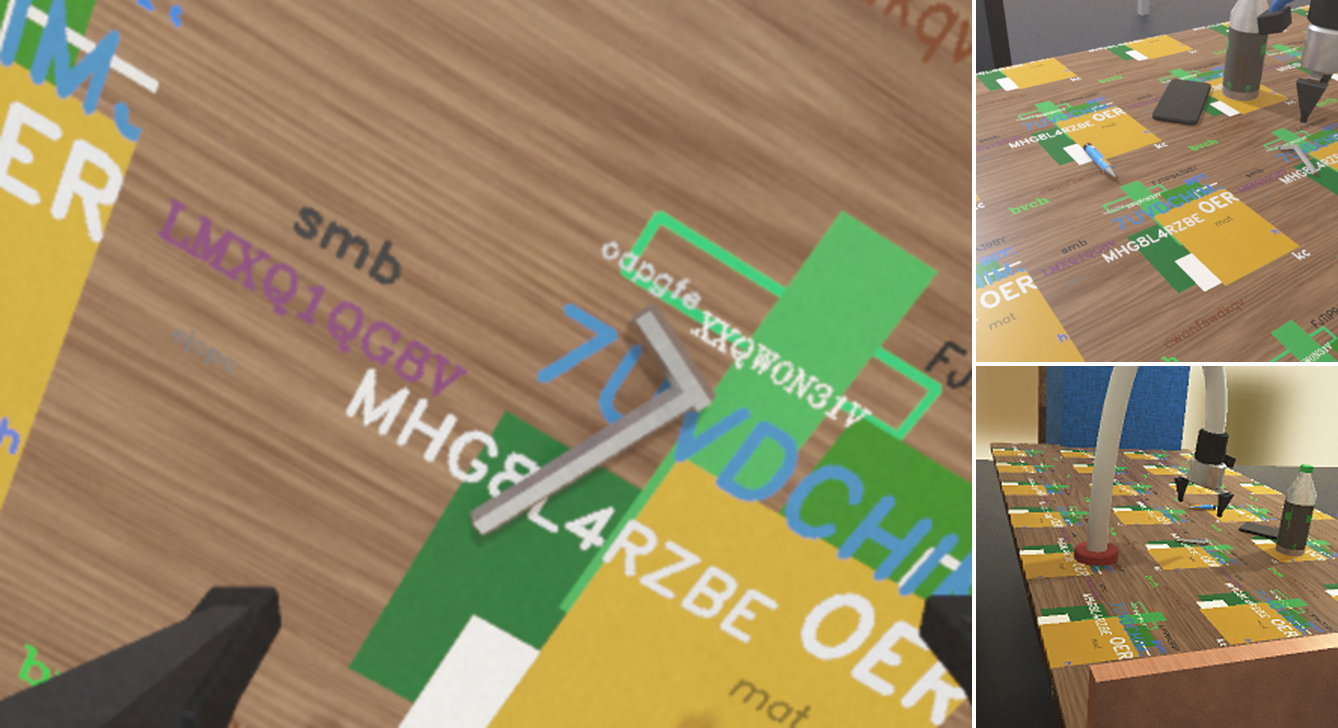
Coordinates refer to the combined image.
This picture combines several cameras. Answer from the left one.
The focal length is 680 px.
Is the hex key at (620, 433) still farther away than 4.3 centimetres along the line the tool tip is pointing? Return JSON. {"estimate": true}
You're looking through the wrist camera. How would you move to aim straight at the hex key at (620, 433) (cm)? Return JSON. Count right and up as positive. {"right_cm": 1.1, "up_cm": 0.0}
